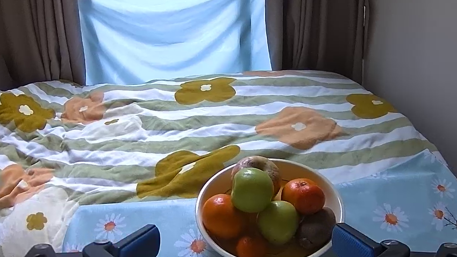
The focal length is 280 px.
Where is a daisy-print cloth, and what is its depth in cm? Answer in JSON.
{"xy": [398, 202], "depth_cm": 39.6}
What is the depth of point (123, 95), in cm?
111.8
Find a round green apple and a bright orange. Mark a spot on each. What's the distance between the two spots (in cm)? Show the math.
Round green apple: pixel (279, 219), depth ≈ 31.9 cm
Bright orange: pixel (304, 194), depth ≈ 32.3 cm
Gap in the image plane ≈ 4.2 cm
Depth gap = 32.3 - 31.9 = 0.4 cm
Distance = sqrt(gap in the image plane^2 + depth gap^2) = sqrt(4.2^2 + 0.4^2) = 4.2 cm
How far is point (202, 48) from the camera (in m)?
1.49
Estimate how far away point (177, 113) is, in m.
1.02
